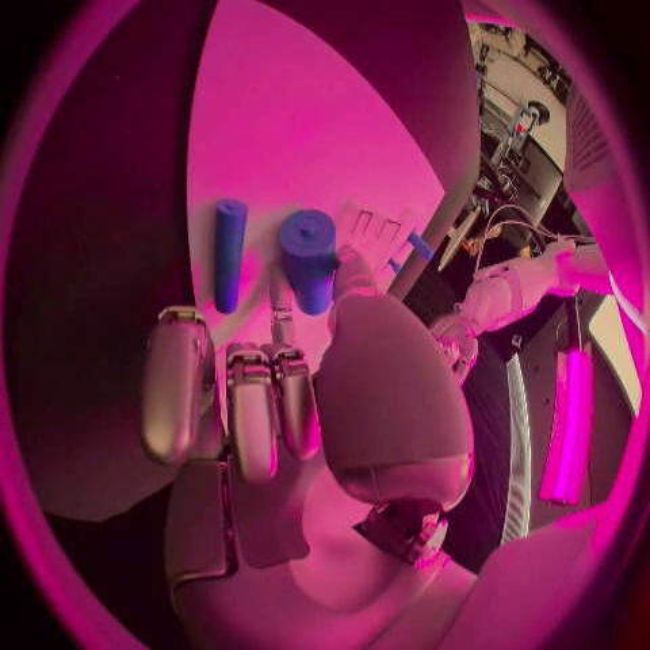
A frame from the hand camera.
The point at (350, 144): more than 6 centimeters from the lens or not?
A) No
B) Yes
B
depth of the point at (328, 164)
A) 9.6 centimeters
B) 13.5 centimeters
A
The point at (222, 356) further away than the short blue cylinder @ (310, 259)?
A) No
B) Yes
B
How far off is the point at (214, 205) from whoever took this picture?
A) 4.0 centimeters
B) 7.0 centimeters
B
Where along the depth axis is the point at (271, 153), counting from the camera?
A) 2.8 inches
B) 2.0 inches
A
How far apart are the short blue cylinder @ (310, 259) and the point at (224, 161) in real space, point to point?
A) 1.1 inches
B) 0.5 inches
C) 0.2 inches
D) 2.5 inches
D
